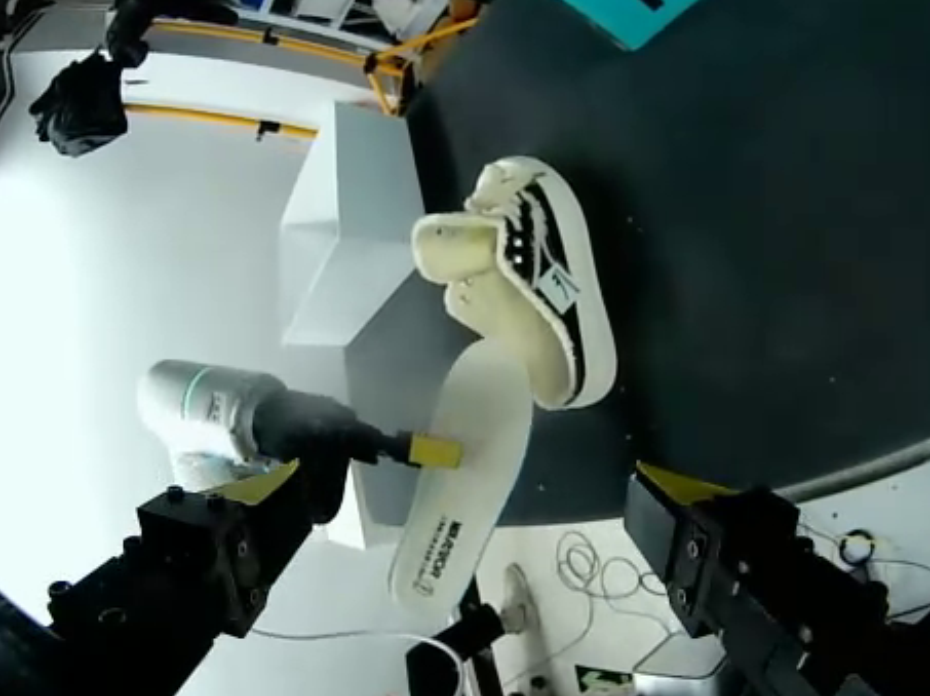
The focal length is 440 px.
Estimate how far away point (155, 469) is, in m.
1.217
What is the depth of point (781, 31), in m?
0.215
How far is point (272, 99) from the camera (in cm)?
200.2
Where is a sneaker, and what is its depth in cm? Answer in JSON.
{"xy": [512, 259], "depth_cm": 33.2}
